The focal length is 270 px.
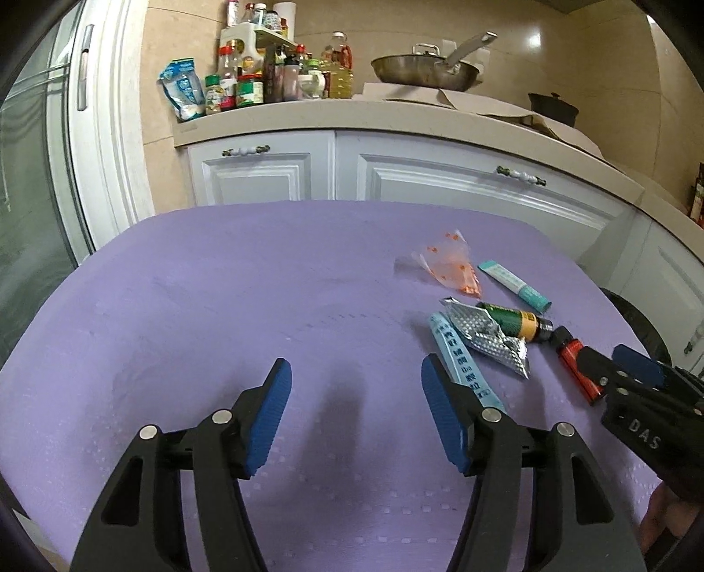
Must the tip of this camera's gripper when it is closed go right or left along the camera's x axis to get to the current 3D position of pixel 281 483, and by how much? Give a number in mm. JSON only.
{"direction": "left", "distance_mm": 36}

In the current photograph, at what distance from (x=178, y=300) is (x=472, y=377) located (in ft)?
0.81

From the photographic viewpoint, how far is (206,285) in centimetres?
23.0

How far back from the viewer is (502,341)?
6.46 inches

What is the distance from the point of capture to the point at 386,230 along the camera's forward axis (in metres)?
0.33

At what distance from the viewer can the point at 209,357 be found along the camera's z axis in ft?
0.54

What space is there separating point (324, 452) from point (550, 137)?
0.69 metres

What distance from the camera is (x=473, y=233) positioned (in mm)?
336

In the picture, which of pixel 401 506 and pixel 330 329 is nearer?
pixel 401 506

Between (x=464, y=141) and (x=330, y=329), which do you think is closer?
(x=330, y=329)

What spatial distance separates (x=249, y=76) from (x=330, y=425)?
2.274 ft

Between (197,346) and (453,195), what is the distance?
52.8 cm

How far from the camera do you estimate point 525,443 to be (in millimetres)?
64

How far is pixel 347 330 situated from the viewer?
0.19m

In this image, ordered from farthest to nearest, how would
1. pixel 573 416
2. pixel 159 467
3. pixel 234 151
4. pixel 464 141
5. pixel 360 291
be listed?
pixel 234 151, pixel 464 141, pixel 360 291, pixel 573 416, pixel 159 467

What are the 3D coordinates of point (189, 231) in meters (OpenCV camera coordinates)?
(-0.240, -0.093, 0.329)

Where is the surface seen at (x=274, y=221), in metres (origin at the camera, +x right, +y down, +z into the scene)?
(-0.111, -0.101, 0.346)

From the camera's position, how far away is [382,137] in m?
0.46

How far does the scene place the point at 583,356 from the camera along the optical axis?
12.9cm

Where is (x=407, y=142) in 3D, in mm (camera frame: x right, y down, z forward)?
(100, -298, 456)

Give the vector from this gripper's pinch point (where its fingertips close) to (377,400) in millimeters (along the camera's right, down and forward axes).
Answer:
(13, 26, 18)

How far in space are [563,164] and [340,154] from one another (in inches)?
18.83

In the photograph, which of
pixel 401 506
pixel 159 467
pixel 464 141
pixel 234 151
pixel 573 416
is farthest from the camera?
pixel 234 151

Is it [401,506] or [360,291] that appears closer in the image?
[401,506]

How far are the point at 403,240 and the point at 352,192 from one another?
29.7cm

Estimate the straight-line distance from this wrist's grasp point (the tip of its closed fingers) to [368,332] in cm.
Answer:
6.2

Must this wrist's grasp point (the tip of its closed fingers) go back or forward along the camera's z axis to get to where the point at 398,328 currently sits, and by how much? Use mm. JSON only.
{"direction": "forward", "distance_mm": 64}
